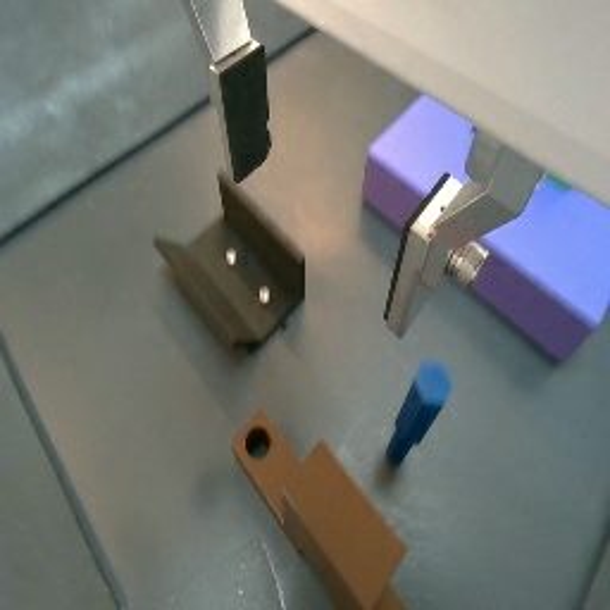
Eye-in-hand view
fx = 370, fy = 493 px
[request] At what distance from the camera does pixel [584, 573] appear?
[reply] 26.6 cm
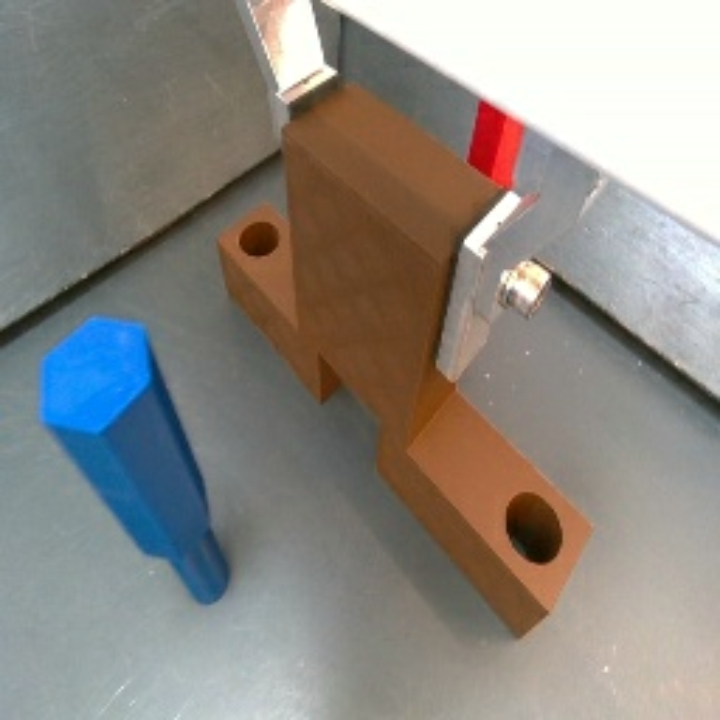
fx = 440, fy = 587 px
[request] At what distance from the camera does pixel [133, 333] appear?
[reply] 9.2 cm
